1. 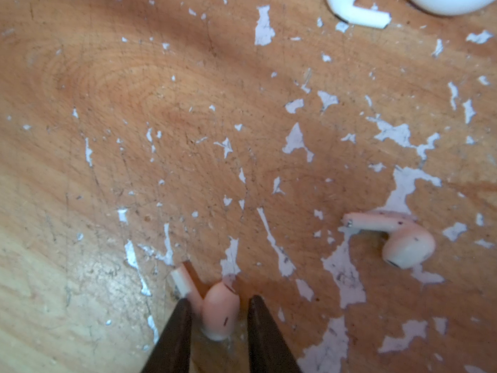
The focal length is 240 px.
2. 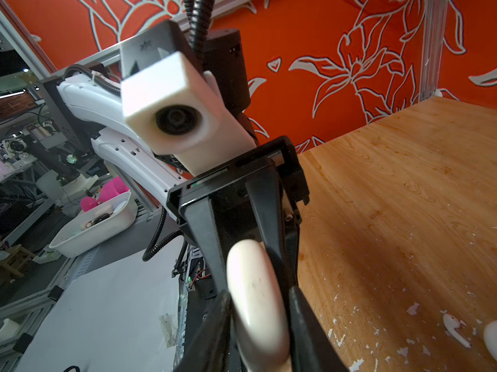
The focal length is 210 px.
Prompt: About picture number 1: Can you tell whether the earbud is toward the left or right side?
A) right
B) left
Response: A) right

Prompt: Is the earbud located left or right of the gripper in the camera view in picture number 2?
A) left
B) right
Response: B) right

